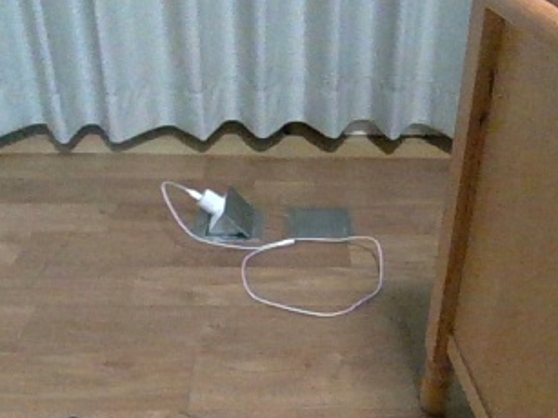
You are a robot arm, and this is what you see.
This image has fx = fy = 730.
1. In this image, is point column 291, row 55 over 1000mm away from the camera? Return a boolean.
True
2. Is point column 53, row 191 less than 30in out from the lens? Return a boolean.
False
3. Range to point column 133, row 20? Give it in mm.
1617mm.
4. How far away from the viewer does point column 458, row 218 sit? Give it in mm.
753mm.
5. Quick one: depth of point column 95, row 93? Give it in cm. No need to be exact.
169cm.
